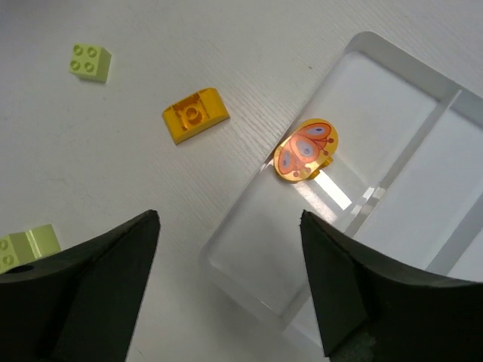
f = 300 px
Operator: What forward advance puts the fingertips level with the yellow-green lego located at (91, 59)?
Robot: ~21.0 centimeters
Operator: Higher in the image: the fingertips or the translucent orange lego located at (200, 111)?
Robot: The translucent orange lego located at (200, 111)
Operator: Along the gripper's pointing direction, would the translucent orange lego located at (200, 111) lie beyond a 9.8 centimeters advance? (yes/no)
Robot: Yes
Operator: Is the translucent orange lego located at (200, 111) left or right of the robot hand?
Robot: Left
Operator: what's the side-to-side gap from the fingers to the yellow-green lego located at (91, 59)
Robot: Left by 15.1 centimeters
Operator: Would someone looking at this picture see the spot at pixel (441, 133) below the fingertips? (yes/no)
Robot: No
